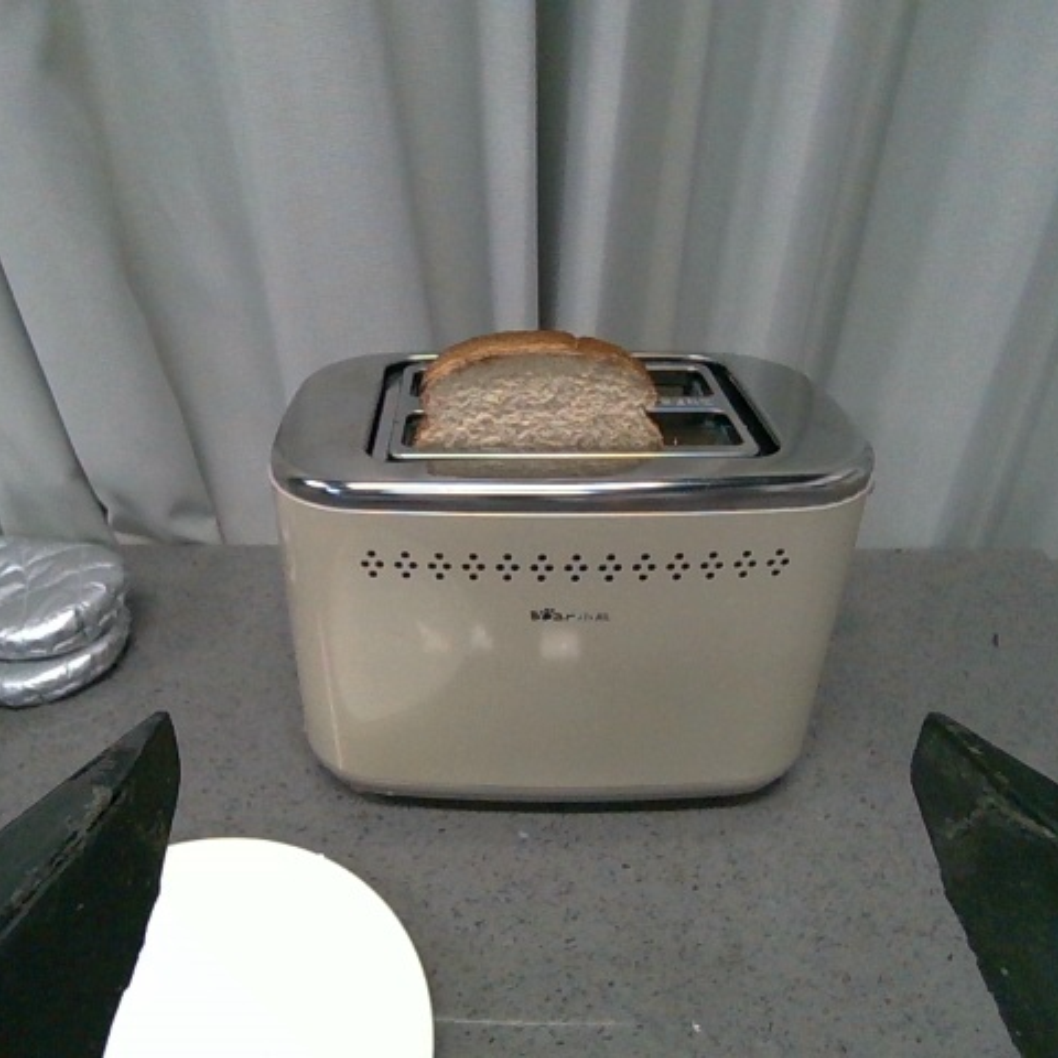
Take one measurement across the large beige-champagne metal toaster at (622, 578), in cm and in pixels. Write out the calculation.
Real span: about 23.7 cm
Endpoints: (285, 578), (847, 578)
Apparent span = 847 - 285 = 562 px
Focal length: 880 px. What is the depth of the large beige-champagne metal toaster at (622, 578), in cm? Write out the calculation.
Depth = focal length * real span / apparent span = 880 * 23.7 / 562 = 37.1 cm
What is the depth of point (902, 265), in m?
0.566
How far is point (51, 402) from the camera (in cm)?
59.7
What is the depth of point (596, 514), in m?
0.335
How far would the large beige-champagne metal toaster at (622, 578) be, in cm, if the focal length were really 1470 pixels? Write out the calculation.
Depth = focal length * real span / apparent span = 1470 * 23.7 / 562 = 62.0 cm
